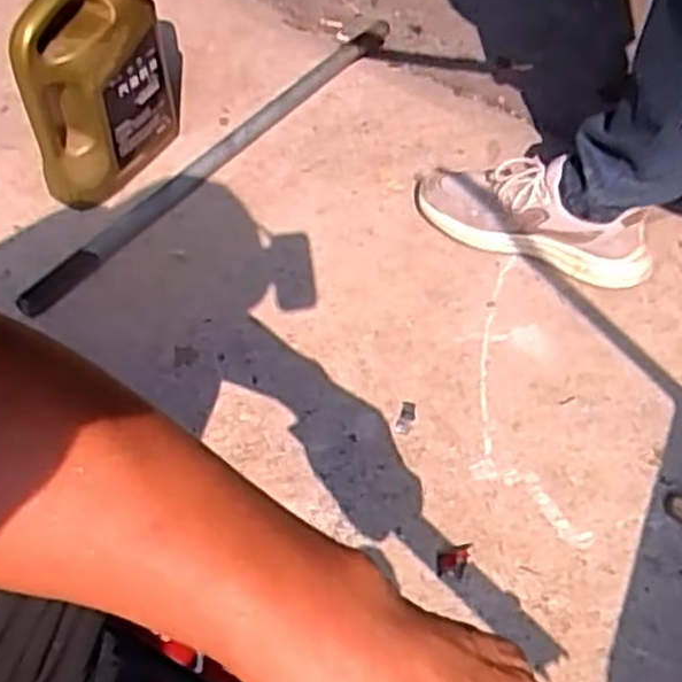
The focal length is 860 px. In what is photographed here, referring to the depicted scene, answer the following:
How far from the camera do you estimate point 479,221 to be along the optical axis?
1006 millimetres

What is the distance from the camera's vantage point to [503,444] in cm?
88.4

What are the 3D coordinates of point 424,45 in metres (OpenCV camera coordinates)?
(0.131, -0.465, 1.344)

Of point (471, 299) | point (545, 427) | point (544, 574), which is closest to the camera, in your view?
point (544, 574)

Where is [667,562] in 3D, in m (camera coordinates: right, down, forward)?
(0.305, 0.206, 0.822)

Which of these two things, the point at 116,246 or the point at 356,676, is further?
the point at 116,246

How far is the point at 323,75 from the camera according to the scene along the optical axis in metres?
1.196

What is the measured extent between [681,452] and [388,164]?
1.626ft

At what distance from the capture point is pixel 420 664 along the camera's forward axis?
0.310 m

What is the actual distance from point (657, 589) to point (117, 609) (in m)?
0.636

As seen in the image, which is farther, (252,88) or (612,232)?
(252,88)

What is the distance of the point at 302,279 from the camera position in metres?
0.997

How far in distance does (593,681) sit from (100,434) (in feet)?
1.983

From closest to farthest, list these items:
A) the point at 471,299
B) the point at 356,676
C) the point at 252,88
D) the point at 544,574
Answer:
1. the point at 356,676
2. the point at 544,574
3. the point at 471,299
4. the point at 252,88

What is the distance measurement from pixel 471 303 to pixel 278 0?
0.658 metres

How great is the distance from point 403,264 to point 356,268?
5.7 centimetres

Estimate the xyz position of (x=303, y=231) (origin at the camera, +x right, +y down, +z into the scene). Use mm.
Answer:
(-45, -133, 1041)

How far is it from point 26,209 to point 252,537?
0.855 metres

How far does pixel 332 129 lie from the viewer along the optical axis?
115.1 cm

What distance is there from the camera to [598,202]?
0.924 metres

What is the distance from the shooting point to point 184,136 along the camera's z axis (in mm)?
1123

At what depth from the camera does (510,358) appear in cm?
94.2

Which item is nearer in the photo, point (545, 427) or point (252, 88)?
point (545, 427)
